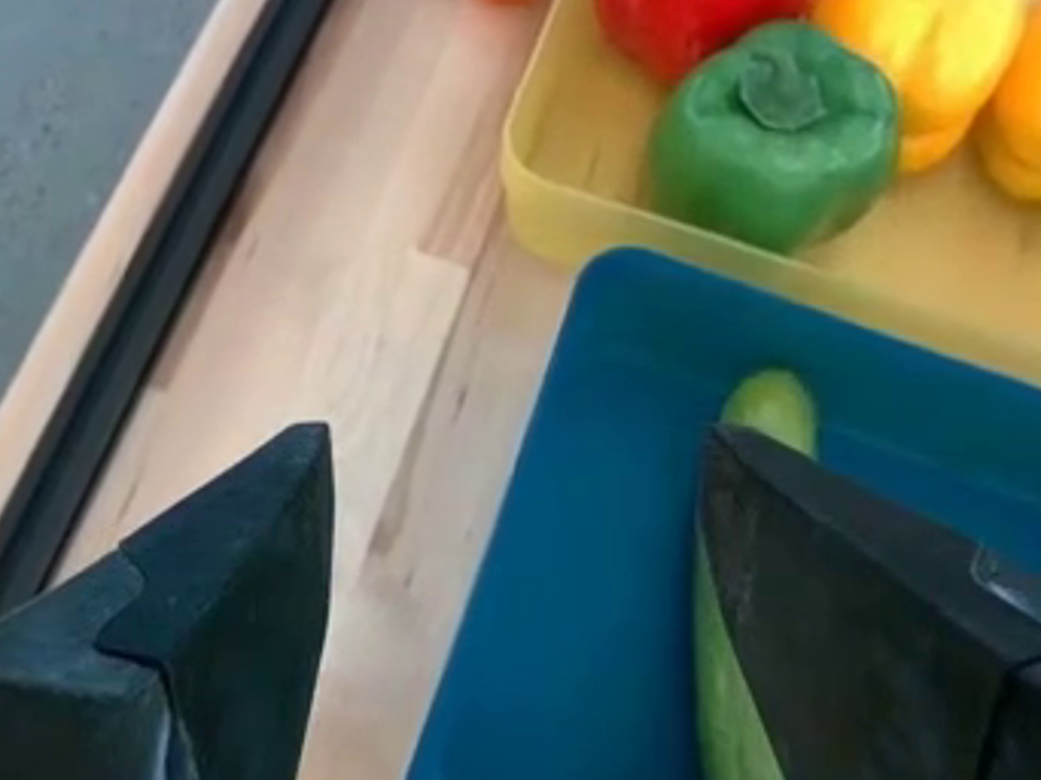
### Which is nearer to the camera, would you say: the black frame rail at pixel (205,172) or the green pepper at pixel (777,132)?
the green pepper

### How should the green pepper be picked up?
Grip it gently around its sides so the skin isn't bruised.

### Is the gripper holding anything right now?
No, its jaws look open and empty.

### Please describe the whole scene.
Two dark gripper jaws are spread apart over a light wooden surface with a black rail along one side. A blue container holds a long green vegetable that looks like a cucumber, partly hidden by one jaw. Next to it, a yellow container holds red, green and yellow-orange peppers.

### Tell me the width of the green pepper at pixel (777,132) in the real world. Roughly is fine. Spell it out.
seventy-seven millimetres

